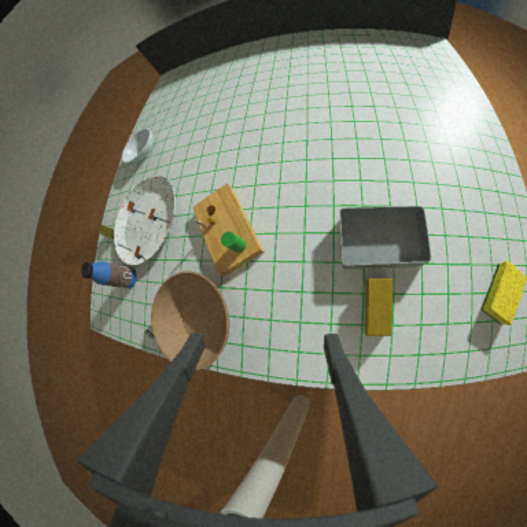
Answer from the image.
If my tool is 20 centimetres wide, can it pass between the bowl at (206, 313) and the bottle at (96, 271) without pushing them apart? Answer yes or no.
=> no
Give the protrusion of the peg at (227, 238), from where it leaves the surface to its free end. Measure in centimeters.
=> 4 centimetres
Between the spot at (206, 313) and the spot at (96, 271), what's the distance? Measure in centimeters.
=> 24 centimetres
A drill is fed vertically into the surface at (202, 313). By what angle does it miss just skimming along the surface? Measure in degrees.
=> 90°
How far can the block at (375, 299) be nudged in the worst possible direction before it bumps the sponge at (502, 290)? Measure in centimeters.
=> 17 centimetres
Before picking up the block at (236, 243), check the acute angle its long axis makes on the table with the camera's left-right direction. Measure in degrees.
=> 63°
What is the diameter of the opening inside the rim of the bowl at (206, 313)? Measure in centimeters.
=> 15 centimetres
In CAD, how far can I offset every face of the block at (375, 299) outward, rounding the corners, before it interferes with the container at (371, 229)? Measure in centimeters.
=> 2 centimetres
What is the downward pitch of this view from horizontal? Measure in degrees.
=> 69°
